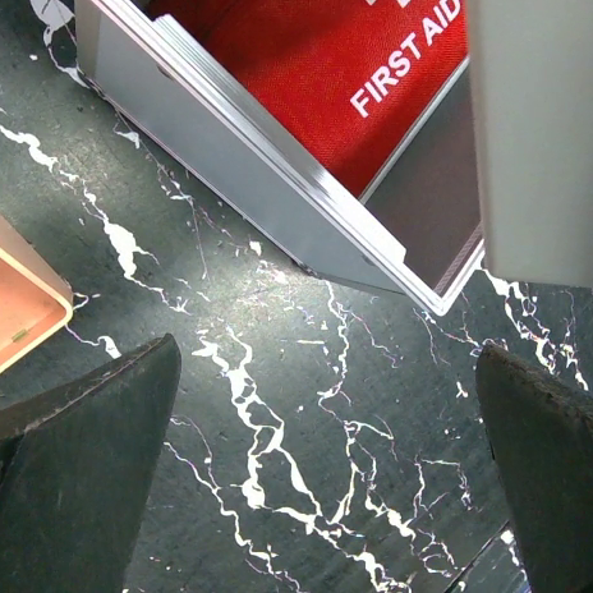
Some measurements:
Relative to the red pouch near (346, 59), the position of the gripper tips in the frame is lower.
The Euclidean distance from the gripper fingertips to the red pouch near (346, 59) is 168 mm.
